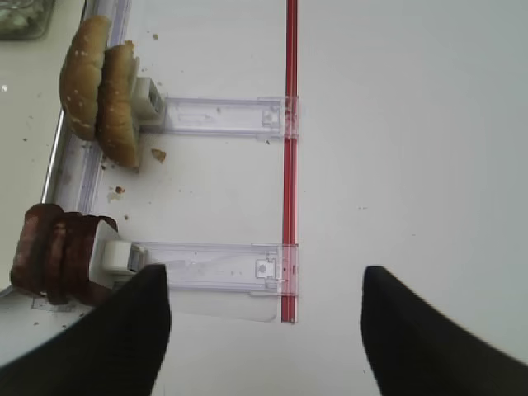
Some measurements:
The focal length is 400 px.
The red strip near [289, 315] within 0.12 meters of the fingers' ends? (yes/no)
No.
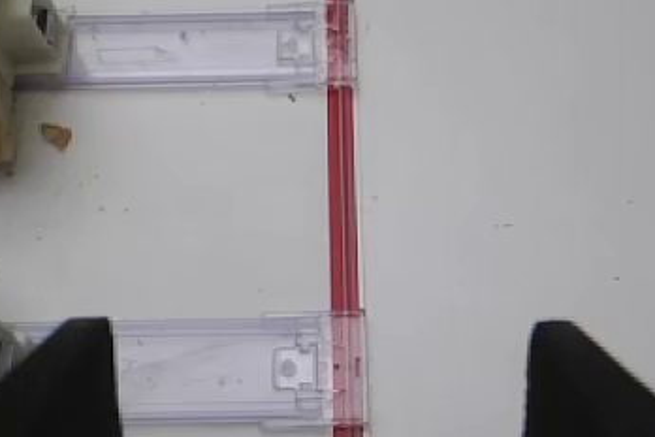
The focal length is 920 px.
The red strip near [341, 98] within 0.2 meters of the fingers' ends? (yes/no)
No.
